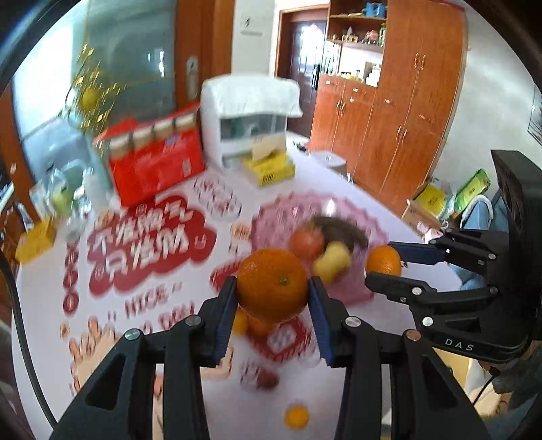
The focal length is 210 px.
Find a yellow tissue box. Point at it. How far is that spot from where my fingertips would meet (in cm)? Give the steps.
Where the fingertips would meet: at (269, 283), depth ≈ 13.1 cm
Yellow tissue box: at (277, 168), depth ≈ 57.4 cm
Forward = object depth - fingertip depth = 57.4 - 13.1 = 44.3 cm
Right of the fingertips ≈ 2.3 cm
Down from the fingertips ≈ -20.8 cm
Straight-line distance = √(forward² + right² + down²) = √(44.3² + 2.3² + (-20.8)²) = 49.0 cm
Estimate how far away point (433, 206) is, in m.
1.284
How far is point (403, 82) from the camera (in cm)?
109.1
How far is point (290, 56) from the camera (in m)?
2.354
